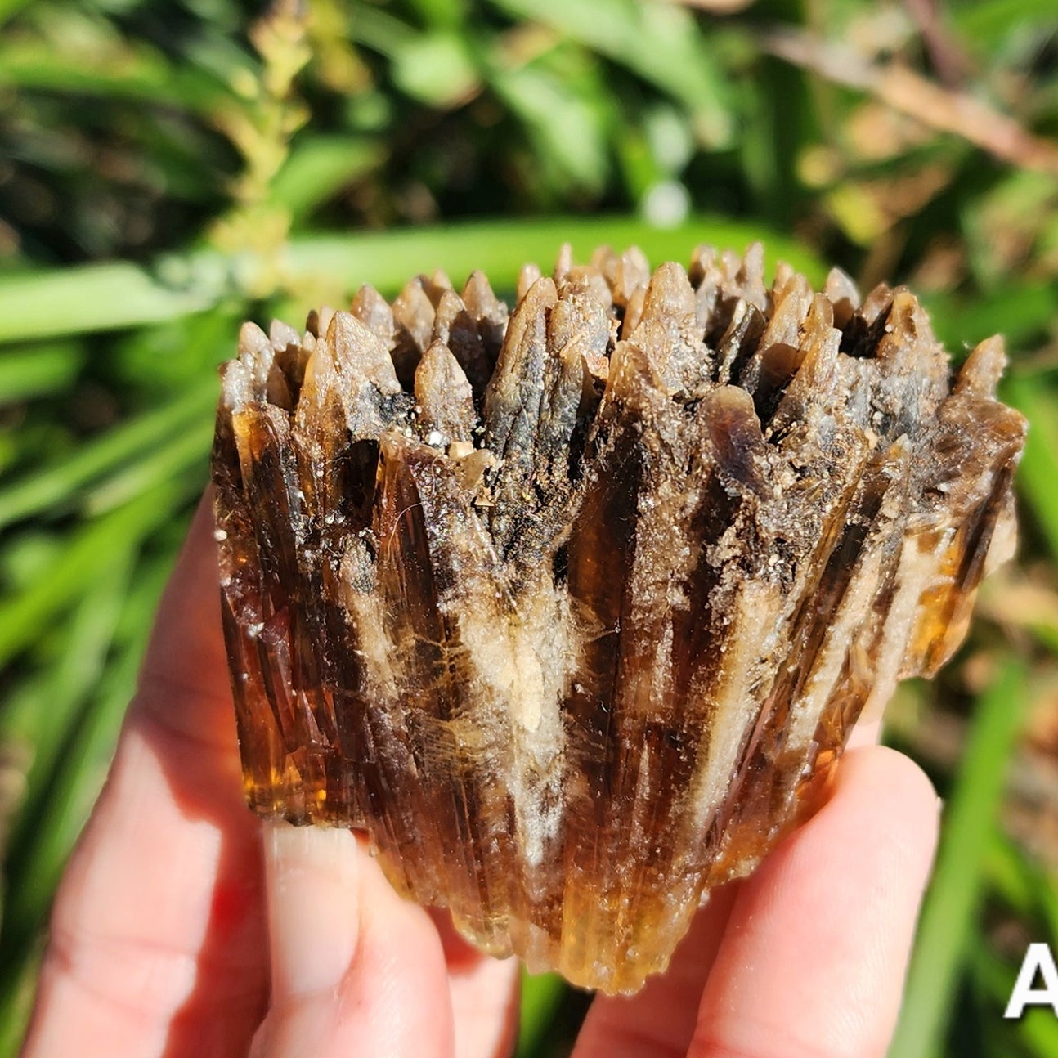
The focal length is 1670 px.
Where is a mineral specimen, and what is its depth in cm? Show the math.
Pixel: (592, 576)
Opposite edges: (238, 719), (1011, 411)
Apparent size = √((1011 - 238)² + (719 - 411)²) = 832 px
Real size ≈ 7.0 cm
Depth = focal length · real size / apparent size = 1670 · 7.0 / 832 = 14.1 cm
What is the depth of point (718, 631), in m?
0.14
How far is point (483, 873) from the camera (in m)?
0.15
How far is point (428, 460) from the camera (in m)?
0.13
